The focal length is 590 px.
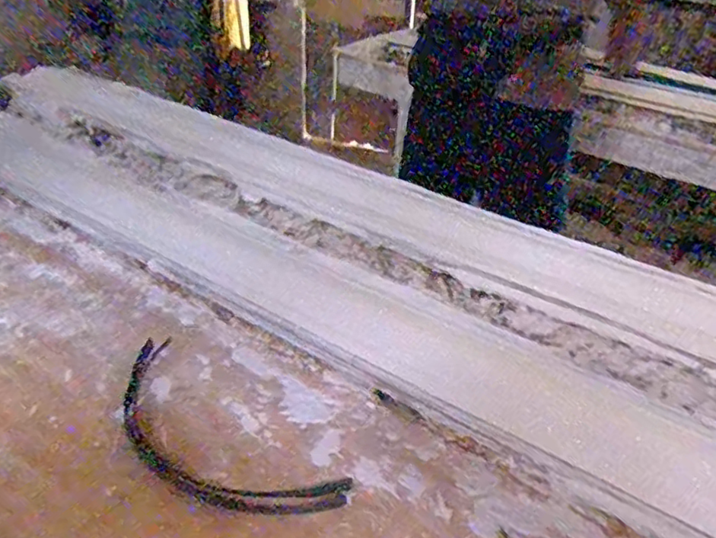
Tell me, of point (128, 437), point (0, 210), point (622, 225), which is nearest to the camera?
point (128, 437)

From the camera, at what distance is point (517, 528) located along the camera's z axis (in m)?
0.425

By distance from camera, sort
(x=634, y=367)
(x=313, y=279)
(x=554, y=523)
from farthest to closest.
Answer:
(x=313, y=279)
(x=634, y=367)
(x=554, y=523)

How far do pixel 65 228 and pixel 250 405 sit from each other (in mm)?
353

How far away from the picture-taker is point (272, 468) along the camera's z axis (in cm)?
45.6

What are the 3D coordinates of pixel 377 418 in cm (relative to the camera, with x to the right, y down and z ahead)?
(1.7, 12.7, 49.8)

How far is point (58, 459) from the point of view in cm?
45.7

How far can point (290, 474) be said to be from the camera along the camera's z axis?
45.2 cm

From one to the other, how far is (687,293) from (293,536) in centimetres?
43.4

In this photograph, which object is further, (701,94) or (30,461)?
(701,94)

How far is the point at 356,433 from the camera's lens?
0.489 metres

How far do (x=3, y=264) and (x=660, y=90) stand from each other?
1237 millimetres

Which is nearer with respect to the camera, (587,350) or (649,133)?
(587,350)

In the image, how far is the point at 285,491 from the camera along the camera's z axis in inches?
17.38

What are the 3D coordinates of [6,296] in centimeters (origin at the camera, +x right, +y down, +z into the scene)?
(-36.8, 2.9, 61.7)

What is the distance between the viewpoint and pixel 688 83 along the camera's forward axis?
4.044 feet

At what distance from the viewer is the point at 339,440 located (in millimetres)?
482

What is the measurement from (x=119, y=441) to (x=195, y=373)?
0.283ft

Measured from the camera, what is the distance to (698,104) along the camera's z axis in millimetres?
1227

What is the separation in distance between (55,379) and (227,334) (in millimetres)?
153

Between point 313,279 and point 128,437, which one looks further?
point 313,279

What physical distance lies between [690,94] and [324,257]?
101.9 centimetres

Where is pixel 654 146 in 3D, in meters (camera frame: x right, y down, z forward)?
(0.637, -0.262, 1.251)
